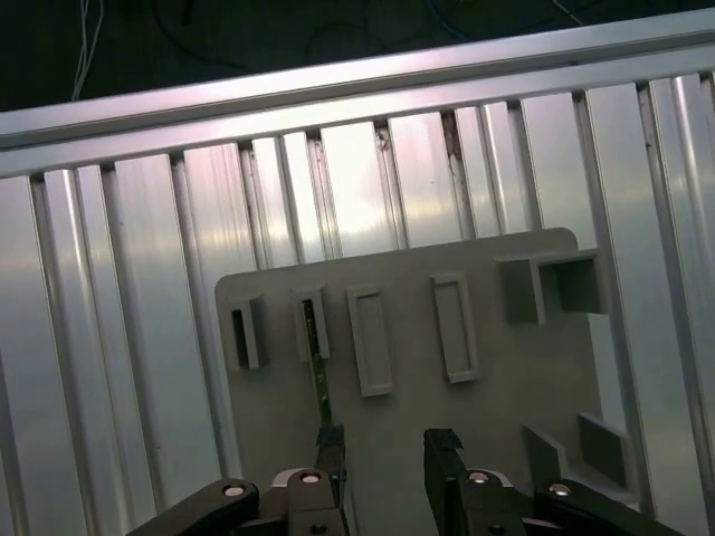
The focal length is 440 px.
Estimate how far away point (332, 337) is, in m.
0.24
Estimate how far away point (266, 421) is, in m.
0.24
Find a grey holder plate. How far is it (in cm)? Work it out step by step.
Pixel: (426, 348)
Edges: (234, 418), (594, 366)
Size in pixels = sqrt((594 - 234)**2 + (418 - 366)**2) = 364 px
Physical size ~ 20.5 cm
Depth = focal length * physical size / size in pixels = 440 * 20.5 / 364 = 24.8 cm
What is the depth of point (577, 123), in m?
0.26
